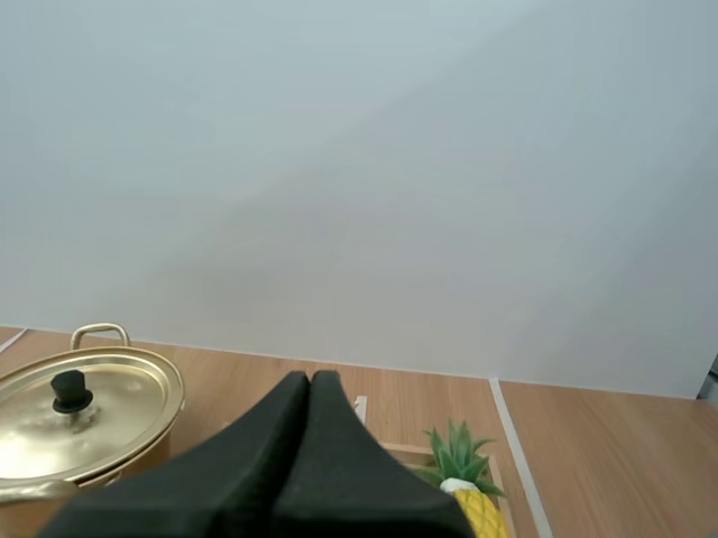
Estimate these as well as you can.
Prompt: Check whether the distance from the camera to the point at column 143, row 165 is below 0.3 m.
Response: No.

Prompt: Estimate depth: the point at column 419, row 252. Reply in plain English.
Response: Maybe 0.490 m.

Prompt: Roughly how far is the point at column 617, row 256 from the point at column 375, row 295 in the actual scene? Reply in plain English.
Response: Looks like 0.274 m.

